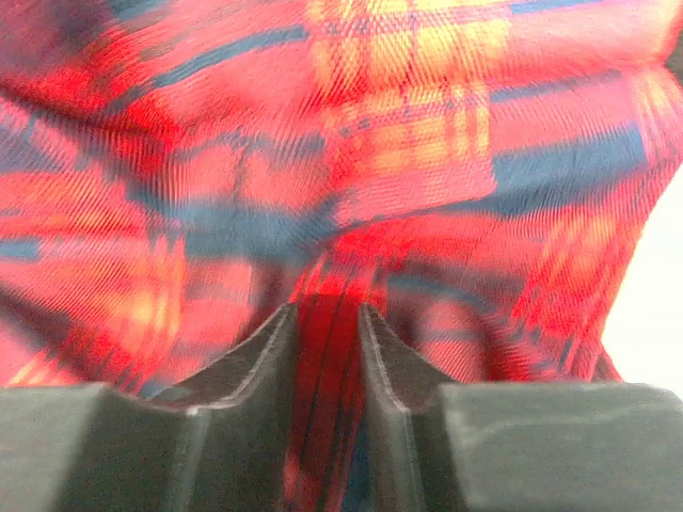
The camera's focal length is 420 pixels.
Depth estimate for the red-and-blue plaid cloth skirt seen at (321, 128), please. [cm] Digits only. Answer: 14.5
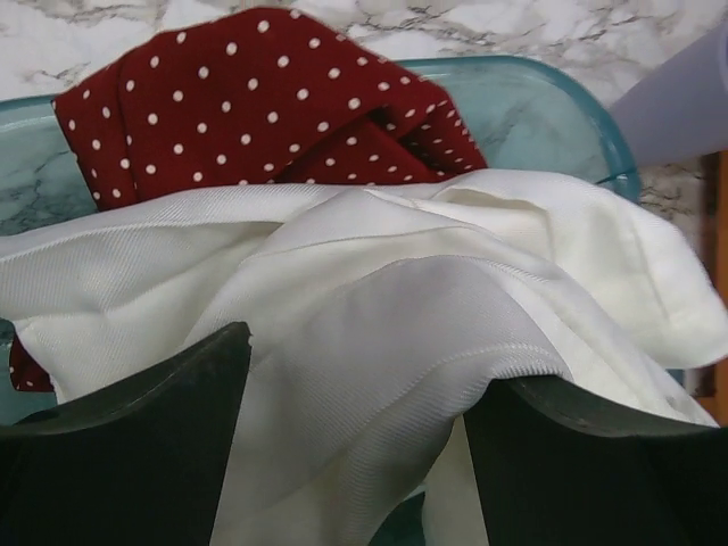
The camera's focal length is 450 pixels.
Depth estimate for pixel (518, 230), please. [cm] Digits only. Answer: 17.0
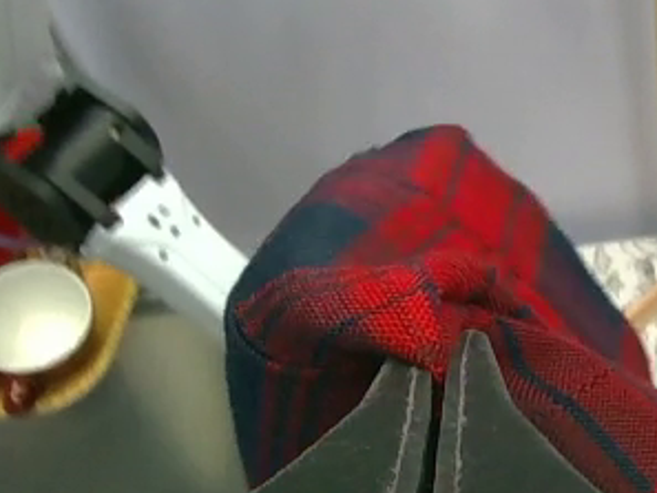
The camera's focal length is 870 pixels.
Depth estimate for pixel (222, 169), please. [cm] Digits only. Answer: 89.4
